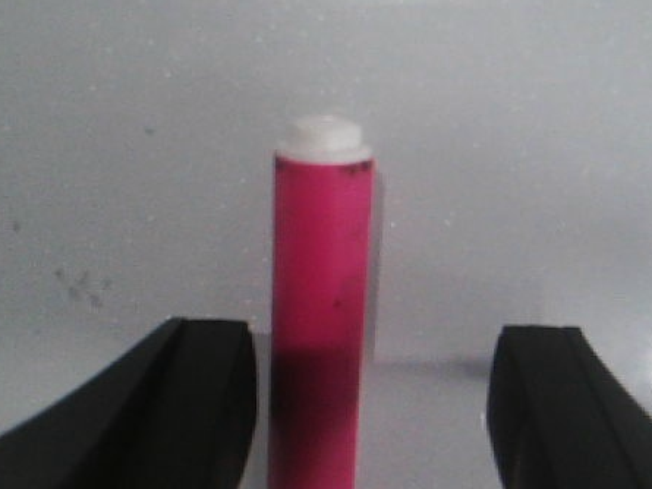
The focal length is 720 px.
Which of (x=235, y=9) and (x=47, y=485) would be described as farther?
(x=235, y=9)

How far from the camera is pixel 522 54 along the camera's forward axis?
10.7 cm

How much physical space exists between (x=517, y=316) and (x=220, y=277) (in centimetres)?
5.1

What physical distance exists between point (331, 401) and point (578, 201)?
0.170 ft

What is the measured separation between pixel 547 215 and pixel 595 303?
1.7 centimetres

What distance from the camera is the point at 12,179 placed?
126 millimetres

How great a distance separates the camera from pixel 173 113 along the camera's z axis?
0.389 ft

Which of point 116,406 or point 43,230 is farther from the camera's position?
point 43,230

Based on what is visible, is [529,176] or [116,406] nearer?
[116,406]

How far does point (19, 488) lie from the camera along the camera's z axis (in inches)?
2.87

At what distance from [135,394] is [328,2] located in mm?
63

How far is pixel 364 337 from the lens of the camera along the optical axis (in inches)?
4.92

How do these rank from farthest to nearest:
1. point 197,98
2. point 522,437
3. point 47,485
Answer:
point 197,98, point 522,437, point 47,485

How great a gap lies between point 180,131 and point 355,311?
0.041 metres

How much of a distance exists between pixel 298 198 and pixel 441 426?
0.049 m

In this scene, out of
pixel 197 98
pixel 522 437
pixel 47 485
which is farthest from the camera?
pixel 197 98

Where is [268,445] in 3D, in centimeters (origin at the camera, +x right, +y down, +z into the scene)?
(-1.0, 3.6, 13.1)

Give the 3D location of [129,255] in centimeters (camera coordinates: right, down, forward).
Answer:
(-3.3, 0.2, 12.7)

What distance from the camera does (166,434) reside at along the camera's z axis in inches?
3.49

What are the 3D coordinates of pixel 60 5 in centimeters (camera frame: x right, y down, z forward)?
(-4.2, -3.8, 11.7)

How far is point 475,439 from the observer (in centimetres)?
12.6

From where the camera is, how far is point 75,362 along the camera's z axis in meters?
0.134

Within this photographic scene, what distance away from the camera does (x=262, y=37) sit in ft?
0.370
